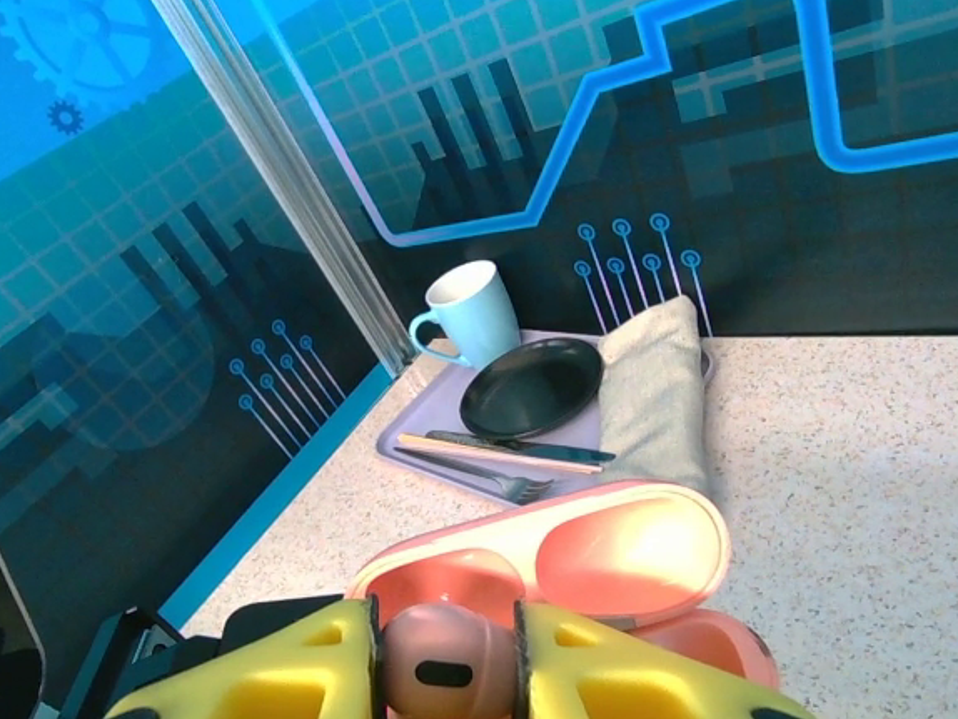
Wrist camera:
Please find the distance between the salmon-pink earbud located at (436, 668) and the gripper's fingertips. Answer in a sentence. The separation between the fingertips and the salmon-pink earbud located at (436, 668) measures 14 mm.
